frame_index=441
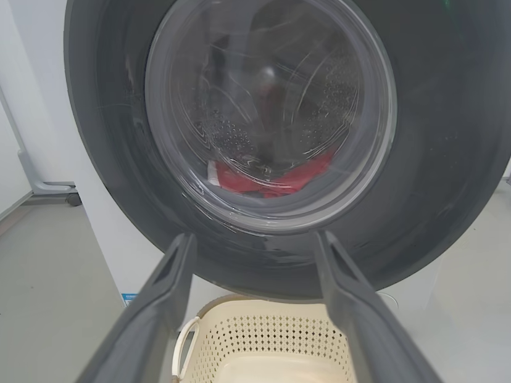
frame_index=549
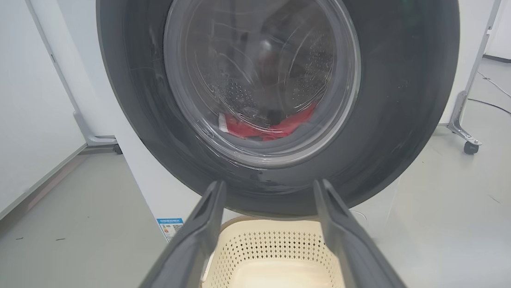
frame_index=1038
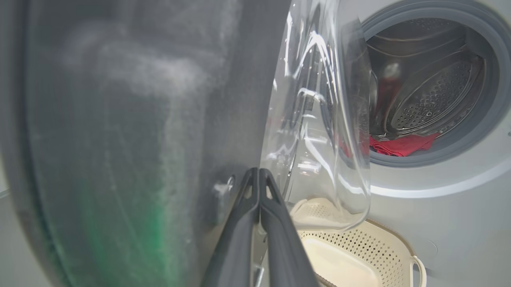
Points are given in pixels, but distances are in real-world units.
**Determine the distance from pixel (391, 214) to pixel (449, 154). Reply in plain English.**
About 19.7 centimetres apart.

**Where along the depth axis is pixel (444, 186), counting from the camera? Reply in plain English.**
Depth: 42.4 centimetres.

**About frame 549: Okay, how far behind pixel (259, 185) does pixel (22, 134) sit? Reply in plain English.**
About 49.4 centimetres.

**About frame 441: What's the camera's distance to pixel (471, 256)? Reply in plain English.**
Close to 78.5 centimetres.

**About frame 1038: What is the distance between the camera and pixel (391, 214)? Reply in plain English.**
Its depth is about 49.6 centimetres.

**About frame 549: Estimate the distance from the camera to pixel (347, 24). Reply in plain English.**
Roughly 33.5 centimetres from the viewpoint.

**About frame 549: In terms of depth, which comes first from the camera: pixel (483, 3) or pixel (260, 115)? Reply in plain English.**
Pixel (260, 115) is nearer the lens.

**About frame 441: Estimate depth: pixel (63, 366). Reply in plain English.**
It's 57.0 centimetres away.

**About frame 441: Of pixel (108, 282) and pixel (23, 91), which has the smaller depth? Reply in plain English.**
Pixel (108, 282), I think.

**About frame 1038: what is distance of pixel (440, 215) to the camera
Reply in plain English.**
Estimated at 44.2 centimetres.

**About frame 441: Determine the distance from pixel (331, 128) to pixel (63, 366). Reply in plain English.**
Around 68.4 centimetres.

